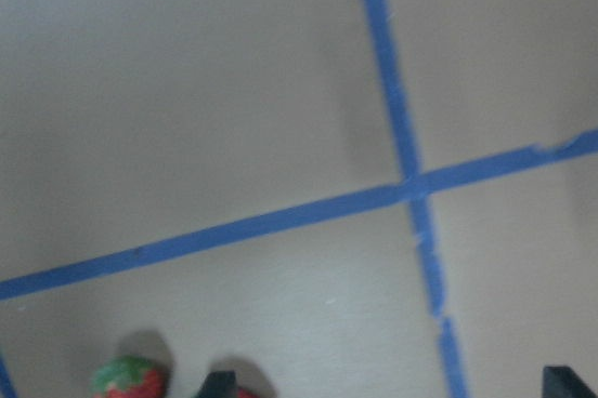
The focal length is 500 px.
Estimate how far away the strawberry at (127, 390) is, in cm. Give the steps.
Real span ~ 3.3 cm
Opposite edges: (92, 390), (164, 390)
Span in pixels = 164 - 92 = 72 px
Depth = focal length * real span / span in pixels = 500 * 3.3 / 72 = 22.9 cm
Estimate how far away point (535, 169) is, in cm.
21.8
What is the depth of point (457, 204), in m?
0.225
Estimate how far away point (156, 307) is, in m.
0.252
